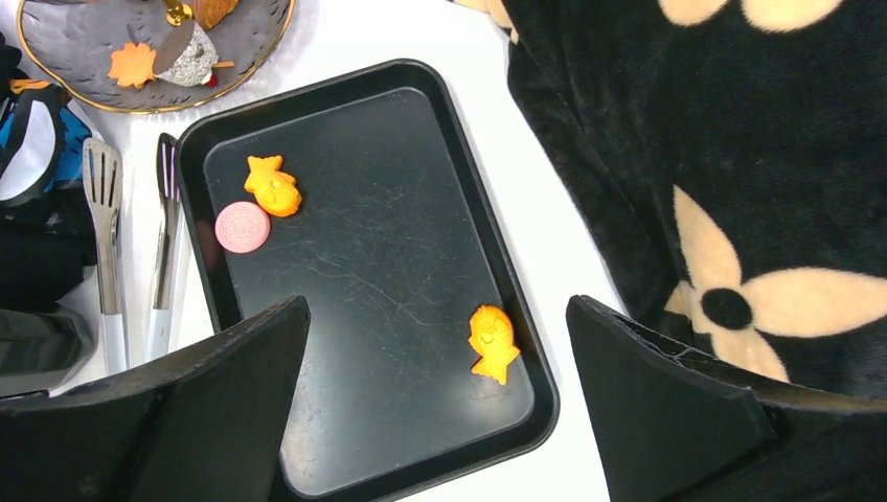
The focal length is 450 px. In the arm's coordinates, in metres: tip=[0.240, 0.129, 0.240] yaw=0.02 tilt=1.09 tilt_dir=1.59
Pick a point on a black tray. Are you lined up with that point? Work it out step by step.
Black tray: at (389, 251)
Spot straight below the gripper: (439, 327)
Gap right in the picture ≈ -0.043 m
Gap up in the picture ≈ 0.064 m
Picture right, in the arm's axes = (cos(yaw), sin(yaw)) = (cos(0.02), sin(0.02)) = (1.000, 0.020)
Picture up, in the arm's axes = (-sin(yaw), cos(yaw)) = (-0.020, 1.000)
Move = gap right * picture right + gap up * picture up = -0.043 * (1.000, 0.020) + 0.064 * (-0.020, 1.000) = (-0.044, 0.063) m
New position = tip + move = (0.240, 0.129) + (-0.044, 0.063) = (0.196, 0.192) m
Distance to move = sqrt((-0.044)^2 + 0.063^2) = 0.077 m
Lined up (within 0.02 m)? 0.077 >= 0.02, so no
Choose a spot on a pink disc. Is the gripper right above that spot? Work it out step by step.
Pink disc: at (242, 222)
Spot straight below the gripper: (439, 327)
Gap right in the picture ≈ -0.168 m
Gap up in the picture ≈ 0.087 m
Picture right, in the arm's axes = (cos(yaw), sin(yaw)) = (cos(0.02), sin(0.02)) = (1.000, 0.020)
Picture up, in the arm's axes = (-sin(yaw), cos(yaw)) = (-0.020, 1.000)
Move = gap right * picture right + gap up * picture up = -0.168 * (1.000, 0.020) + 0.087 * (-0.020, 1.000) = (-0.170, 0.084) m
New position = tip + move = (0.240, 0.129) + (-0.170, 0.084) = (0.070, 0.213) m
Distance to move = sqrt((-0.170)^2 + 0.084^2) = 0.190 m
Lined up (within 0.02 m)? 0.190 >= 0.02, so no
